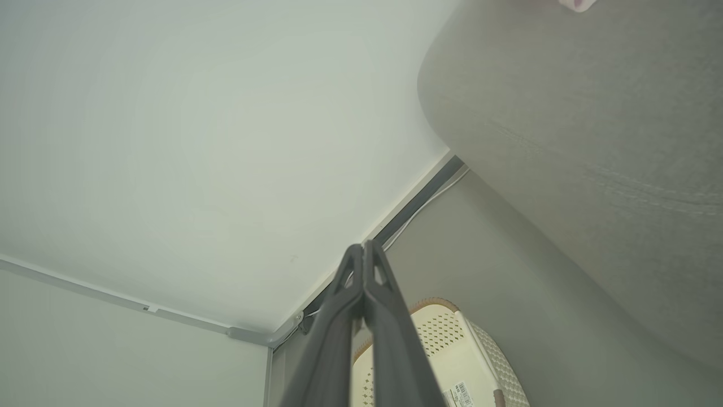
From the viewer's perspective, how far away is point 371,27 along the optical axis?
574mm

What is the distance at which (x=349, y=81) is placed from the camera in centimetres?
62.9

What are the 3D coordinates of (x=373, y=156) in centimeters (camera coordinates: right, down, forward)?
(4.0, -18.6, 74.9)

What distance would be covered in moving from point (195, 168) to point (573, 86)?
2.426 feet

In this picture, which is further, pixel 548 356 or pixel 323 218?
pixel 323 218

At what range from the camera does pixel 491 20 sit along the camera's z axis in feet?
1.025

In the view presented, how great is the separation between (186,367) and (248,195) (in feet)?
1.870

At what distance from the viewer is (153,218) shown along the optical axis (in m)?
0.739

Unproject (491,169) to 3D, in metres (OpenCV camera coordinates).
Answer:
(0.153, -0.066, 0.319)

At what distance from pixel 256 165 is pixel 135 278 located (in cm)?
53.9

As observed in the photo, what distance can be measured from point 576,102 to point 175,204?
833 millimetres

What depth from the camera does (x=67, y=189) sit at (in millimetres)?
656

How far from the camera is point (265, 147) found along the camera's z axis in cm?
68.2

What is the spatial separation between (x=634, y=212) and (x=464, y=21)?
13.66 inches

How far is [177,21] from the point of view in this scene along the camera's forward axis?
1.666 ft

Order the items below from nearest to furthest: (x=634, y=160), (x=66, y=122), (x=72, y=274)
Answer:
(x=634, y=160), (x=66, y=122), (x=72, y=274)

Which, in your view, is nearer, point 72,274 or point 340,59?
point 340,59

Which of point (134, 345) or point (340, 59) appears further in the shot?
point (134, 345)

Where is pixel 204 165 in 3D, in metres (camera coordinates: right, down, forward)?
(-0.379, -0.148, 0.683)

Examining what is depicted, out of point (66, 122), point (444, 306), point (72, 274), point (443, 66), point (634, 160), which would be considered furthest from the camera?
point (72, 274)

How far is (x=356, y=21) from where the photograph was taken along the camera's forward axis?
0.563 meters

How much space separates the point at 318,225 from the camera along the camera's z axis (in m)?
0.850

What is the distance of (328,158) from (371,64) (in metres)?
0.241
